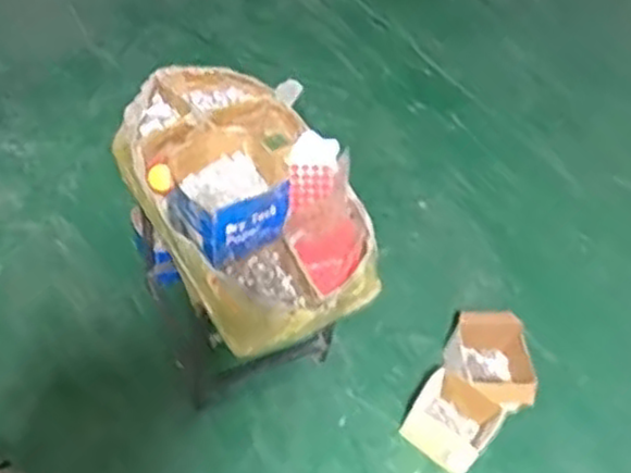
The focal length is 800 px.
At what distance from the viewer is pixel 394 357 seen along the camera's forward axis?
159.6 centimetres

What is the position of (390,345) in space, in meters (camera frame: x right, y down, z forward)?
(0.146, 0.215, 1.610)

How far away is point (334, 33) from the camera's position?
2169 millimetres

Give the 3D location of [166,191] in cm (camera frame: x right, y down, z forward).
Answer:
(-21.2, -6.4, 113.0)

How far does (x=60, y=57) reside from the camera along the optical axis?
197.8 cm

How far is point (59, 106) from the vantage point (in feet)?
6.251

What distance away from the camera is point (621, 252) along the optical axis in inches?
69.37

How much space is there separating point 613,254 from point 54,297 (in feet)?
3.804

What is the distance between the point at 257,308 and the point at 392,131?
3.118 ft

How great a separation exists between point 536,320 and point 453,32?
2.798 ft

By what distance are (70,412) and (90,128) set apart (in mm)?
766

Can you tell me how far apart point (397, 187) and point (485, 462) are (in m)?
0.649

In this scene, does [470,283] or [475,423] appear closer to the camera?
[475,423]

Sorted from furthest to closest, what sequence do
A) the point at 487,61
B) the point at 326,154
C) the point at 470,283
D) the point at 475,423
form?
the point at 487,61 → the point at 470,283 → the point at 475,423 → the point at 326,154

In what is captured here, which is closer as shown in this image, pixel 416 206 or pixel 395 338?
pixel 395 338

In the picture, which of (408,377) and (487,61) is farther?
(487,61)

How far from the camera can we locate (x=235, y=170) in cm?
115.1

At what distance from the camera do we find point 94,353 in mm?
1479

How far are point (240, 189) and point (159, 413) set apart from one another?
0.529m

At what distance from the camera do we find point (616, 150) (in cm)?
192.7

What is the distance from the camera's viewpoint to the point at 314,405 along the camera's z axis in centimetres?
152.9

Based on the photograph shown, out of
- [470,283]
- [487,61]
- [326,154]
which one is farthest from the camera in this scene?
[487,61]

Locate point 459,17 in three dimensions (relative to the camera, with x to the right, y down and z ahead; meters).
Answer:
(0.386, -0.589, 2.190)
